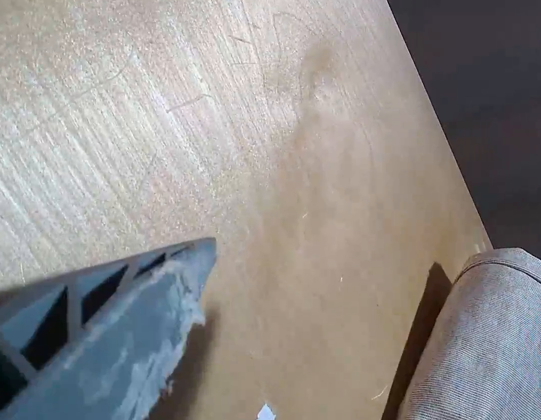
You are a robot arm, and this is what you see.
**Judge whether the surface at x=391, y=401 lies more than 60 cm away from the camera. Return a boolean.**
False

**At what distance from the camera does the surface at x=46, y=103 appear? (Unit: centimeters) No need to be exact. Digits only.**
16

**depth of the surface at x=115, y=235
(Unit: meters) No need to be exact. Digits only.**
0.18

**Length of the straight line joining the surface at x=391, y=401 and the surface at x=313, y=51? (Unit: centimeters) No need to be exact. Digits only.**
21

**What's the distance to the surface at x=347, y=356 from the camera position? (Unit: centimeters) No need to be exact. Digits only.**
26

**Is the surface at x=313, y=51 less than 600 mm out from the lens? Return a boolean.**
True

